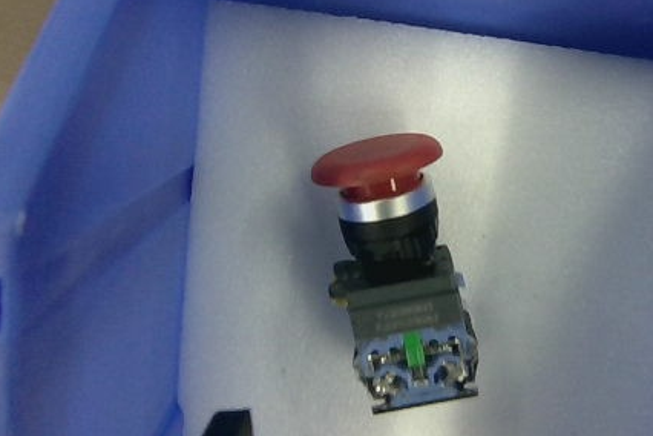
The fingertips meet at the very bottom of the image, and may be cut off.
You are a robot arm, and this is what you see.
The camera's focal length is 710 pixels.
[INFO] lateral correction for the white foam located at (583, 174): Right.
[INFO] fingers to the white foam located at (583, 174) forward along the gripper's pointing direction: 8 cm.
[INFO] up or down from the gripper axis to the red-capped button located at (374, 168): Up.
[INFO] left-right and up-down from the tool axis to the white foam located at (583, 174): Right 4 cm and up 5 cm.
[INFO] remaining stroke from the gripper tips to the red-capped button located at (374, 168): 4 cm.
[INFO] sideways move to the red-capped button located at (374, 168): Left 2 cm.
